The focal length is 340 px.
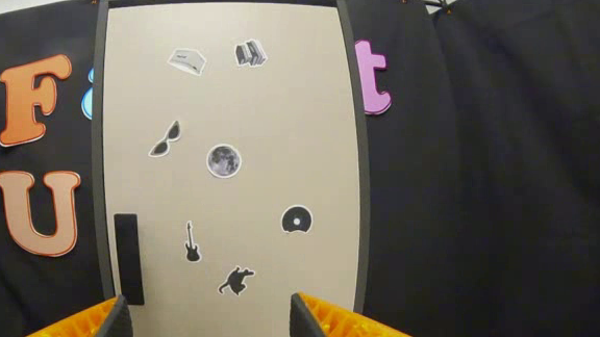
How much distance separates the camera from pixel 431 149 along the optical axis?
112.9cm

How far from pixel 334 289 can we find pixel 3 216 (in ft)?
3.14

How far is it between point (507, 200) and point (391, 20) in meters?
0.83

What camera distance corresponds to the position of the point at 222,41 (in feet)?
1.41

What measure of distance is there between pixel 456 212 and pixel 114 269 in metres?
1.11

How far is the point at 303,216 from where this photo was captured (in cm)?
45.3

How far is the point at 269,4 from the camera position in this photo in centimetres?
44.8

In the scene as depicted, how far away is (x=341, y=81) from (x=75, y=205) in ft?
2.57

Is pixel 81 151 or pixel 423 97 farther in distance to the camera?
pixel 423 97

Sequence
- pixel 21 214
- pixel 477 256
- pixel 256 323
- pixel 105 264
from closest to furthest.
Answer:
pixel 105 264 < pixel 256 323 < pixel 21 214 < pixel 477 256

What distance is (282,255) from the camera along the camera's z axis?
0.45 meters

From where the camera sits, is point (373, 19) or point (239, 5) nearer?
point (239, 5)

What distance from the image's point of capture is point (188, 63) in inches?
16.44

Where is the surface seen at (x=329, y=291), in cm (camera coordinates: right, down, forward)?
(5.1, 20.1, 46.4)

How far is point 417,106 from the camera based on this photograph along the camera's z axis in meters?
1.13

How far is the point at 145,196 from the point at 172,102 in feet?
0.48

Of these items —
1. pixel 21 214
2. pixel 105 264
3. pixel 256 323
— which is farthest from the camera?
pixel 21 214

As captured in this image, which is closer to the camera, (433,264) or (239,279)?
(239,279)

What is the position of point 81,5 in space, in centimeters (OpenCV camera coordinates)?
(-69.3, -64.0, 84.5)

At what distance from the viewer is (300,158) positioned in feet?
1.49

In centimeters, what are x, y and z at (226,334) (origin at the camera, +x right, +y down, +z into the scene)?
(-9.1, 27.6, 43.2)

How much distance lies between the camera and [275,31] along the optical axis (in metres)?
0.45

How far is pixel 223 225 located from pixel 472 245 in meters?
1.03
